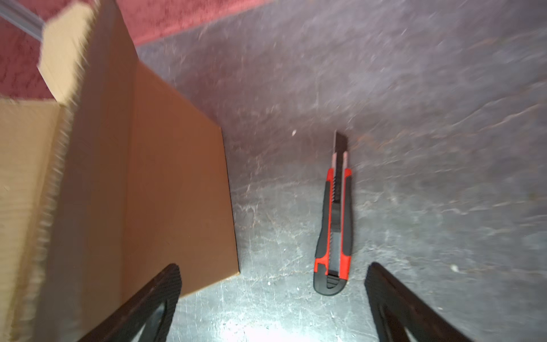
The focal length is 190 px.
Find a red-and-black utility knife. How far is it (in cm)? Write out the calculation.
Location: (333, 252)
Opposite edges: (322, 212), (351, 216)
Size in pixels = sqrt((351 - 322)**2 + (216 - 212)**2) = 29 px
Real size ~ 3.3 cm
Distance = focal length * real size / size in pixels = 190 * 3.3 / 29 = 21.6 cm
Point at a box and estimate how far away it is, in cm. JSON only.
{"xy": [80, 266], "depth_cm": 9.9}
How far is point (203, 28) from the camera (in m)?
0.452
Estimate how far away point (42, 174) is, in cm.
20.5
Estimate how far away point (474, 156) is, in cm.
21.4
